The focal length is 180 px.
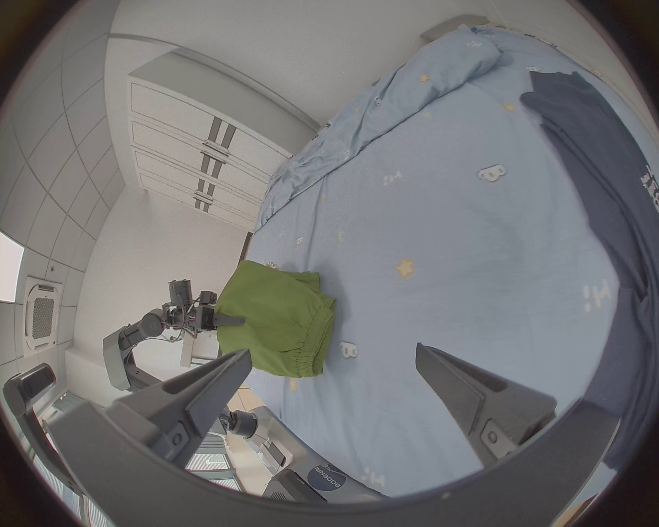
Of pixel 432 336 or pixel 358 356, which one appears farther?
pixel 358 356

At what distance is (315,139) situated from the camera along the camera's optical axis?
3.082ft

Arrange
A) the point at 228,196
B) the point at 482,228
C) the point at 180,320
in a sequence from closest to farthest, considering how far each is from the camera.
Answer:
the point at 482,228 → the point at 180,320 → the point at 228,196

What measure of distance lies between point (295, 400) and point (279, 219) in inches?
33.89

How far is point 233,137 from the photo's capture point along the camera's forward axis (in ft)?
3.476

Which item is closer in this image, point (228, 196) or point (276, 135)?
point (276, 135)

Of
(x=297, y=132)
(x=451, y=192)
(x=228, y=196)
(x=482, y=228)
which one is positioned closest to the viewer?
(x=482, y=228)

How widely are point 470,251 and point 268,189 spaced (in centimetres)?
129.1

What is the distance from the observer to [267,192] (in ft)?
3.977

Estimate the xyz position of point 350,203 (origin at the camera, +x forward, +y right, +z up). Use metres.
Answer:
(0.501, 0.065, 0.177)

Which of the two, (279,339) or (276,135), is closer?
(279,339)

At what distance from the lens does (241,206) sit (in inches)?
74.86

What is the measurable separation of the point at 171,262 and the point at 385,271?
3.344 m

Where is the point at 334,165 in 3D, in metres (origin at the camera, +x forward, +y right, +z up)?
(0.649, 0.022, 0.392)

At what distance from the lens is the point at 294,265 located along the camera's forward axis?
0.635 meters

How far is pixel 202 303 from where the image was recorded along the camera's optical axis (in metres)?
0.360

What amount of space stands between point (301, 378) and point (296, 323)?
175mm

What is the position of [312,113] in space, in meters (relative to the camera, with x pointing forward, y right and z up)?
(1.290, -0.145, 1.351)

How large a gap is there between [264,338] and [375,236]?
0.325 m

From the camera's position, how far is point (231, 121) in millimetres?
935

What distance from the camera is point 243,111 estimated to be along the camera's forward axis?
3.194 feet

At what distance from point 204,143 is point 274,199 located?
905 millimetres

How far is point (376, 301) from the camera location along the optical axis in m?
0.336
